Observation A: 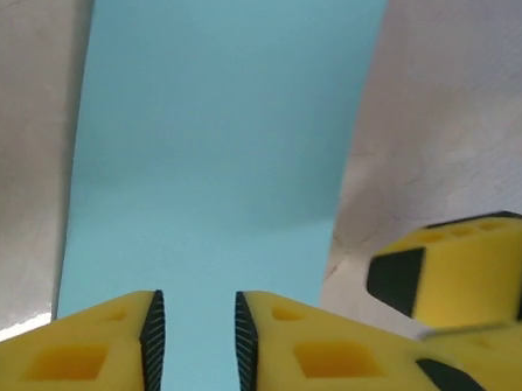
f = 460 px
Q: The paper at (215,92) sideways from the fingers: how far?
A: 0.2 inches right, roughly.
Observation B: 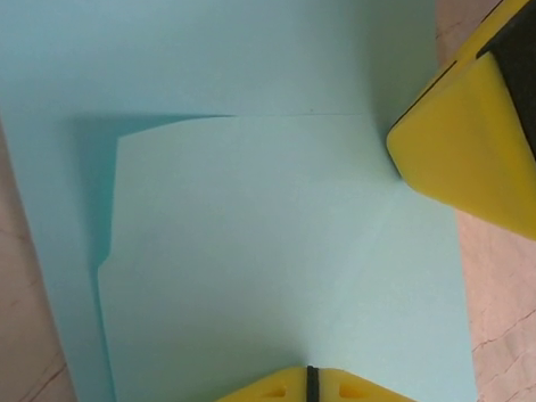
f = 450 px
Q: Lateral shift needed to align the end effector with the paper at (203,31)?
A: Around 0.8 inches left.
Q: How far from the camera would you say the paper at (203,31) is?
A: It's roughly 3.1 inches from the lens.
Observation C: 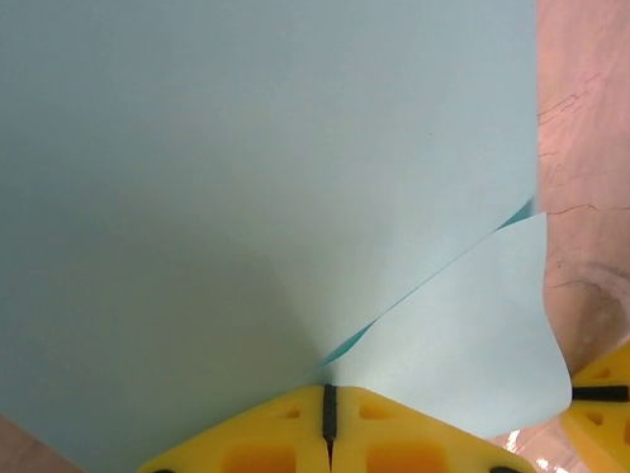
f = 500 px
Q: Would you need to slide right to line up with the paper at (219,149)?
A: No
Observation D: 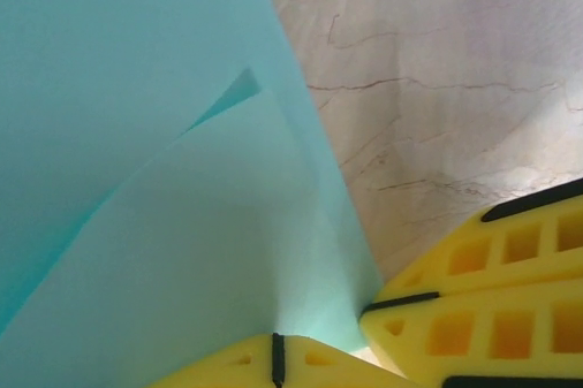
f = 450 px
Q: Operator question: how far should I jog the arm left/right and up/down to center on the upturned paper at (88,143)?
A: 1.0 inches left and 2.1 inches up to line up with the upturned paper at (88,143).
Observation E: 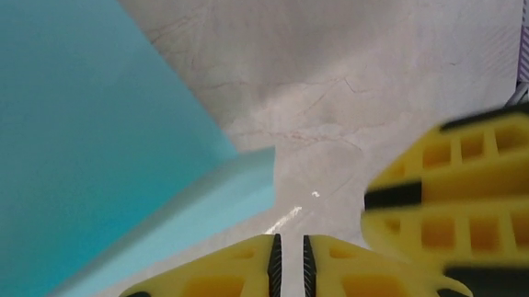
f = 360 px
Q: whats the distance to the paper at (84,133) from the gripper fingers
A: My estimate: 3.1 inches.
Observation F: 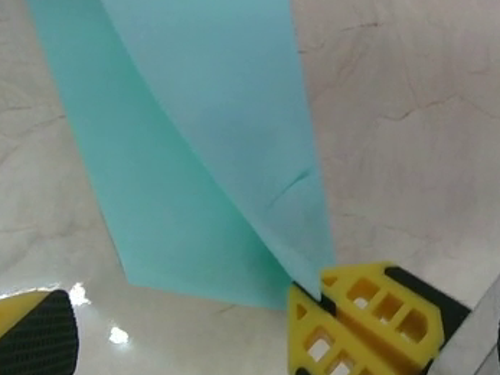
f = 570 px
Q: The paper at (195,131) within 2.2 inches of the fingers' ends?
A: No
